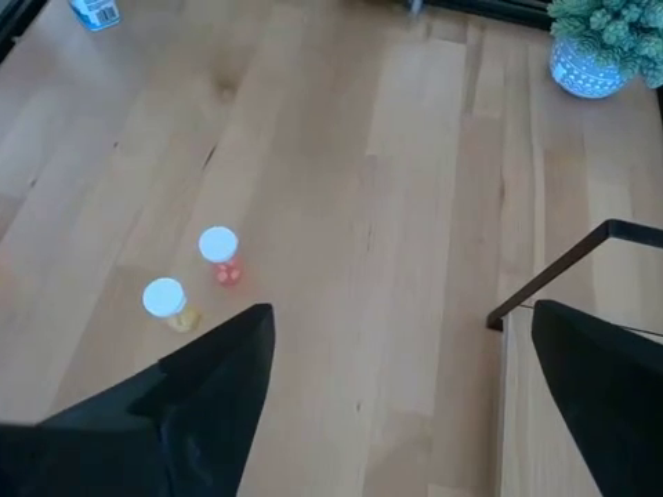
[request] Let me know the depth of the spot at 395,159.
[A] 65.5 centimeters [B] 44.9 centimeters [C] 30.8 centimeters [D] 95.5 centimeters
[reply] B
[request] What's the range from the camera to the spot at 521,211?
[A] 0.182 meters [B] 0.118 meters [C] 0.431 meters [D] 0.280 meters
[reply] C
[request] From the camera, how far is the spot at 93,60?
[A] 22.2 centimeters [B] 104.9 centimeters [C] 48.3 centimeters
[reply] C
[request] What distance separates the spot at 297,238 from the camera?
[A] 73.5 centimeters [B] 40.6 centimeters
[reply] B
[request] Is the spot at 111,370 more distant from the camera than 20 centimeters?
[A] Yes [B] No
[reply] A
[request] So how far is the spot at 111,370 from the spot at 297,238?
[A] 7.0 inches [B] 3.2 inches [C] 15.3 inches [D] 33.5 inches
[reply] A
